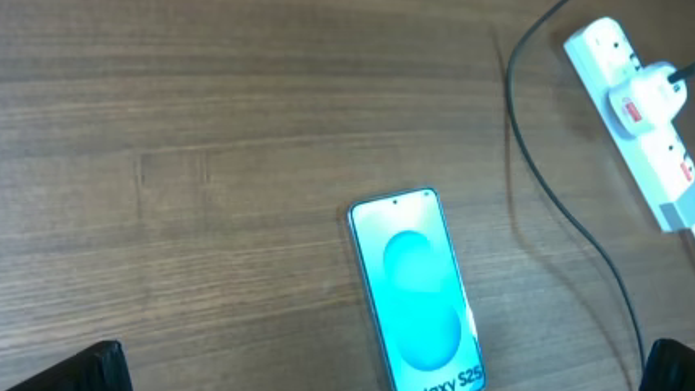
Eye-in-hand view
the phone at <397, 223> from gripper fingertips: 0.265 meters.
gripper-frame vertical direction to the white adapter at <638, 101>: Down.
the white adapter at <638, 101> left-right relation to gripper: Right.
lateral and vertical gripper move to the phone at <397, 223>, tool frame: Right by 0.006 meters and down by 0.111 meters.
